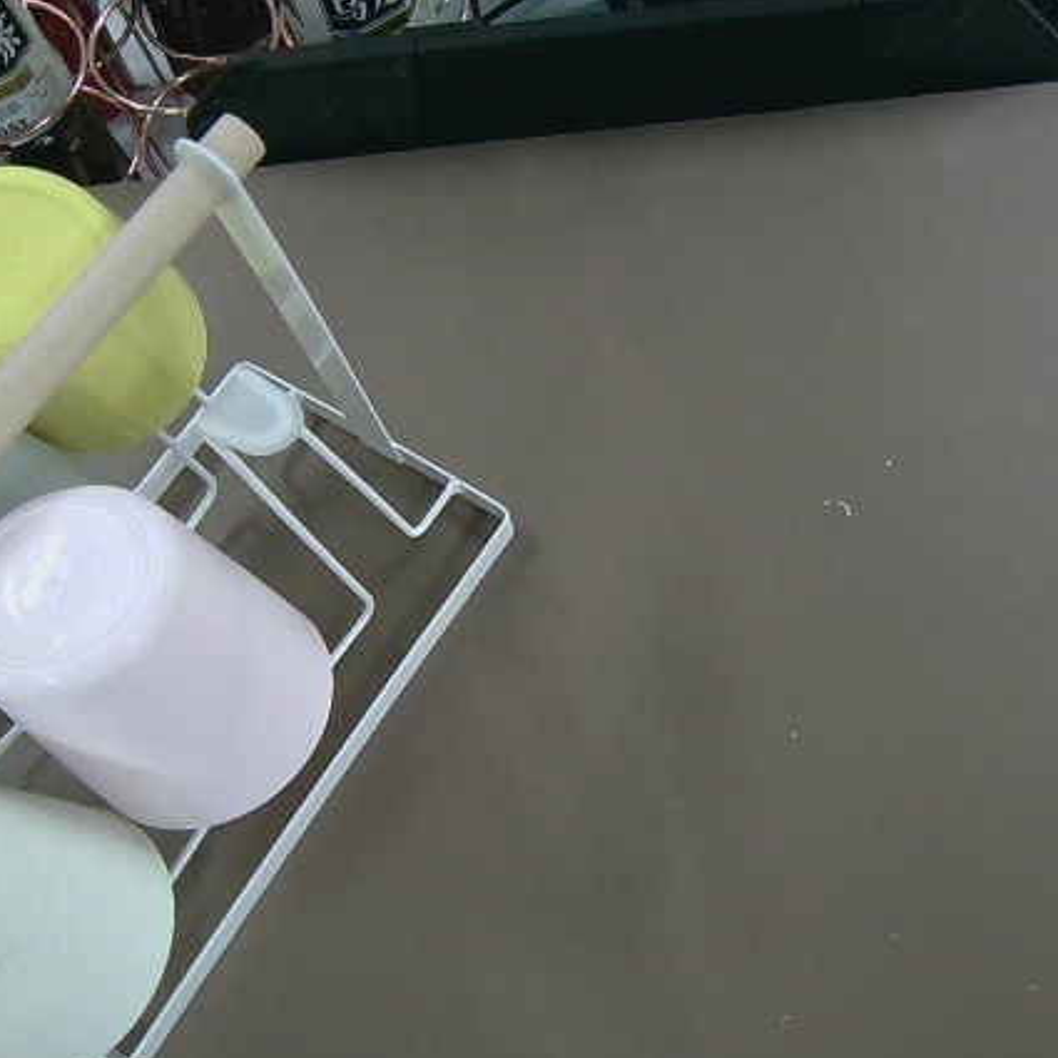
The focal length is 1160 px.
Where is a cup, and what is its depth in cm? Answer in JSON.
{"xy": [148, 660], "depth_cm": 27.0}
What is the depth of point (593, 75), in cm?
48.6
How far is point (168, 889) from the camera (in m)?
0.320
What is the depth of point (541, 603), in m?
0.435
